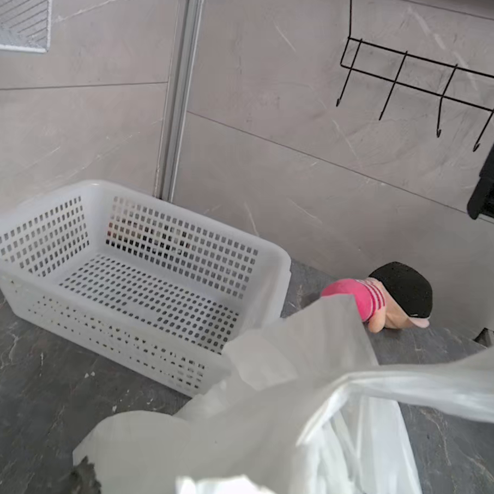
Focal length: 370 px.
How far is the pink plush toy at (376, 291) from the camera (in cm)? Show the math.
Actual span ≈ 9.9 cm
Opposite edges: (374, 271), (380, 330)
Apparent span = sqrt((380 - 374)^2 + (330 - 271)^2) = 59 px
Depth = focal length * actual span / apparent span = 370 * 9.9 / 59 = 62.1 cm
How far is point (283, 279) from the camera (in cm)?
48.1
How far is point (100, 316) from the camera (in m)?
0.364
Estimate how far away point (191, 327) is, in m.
0.518
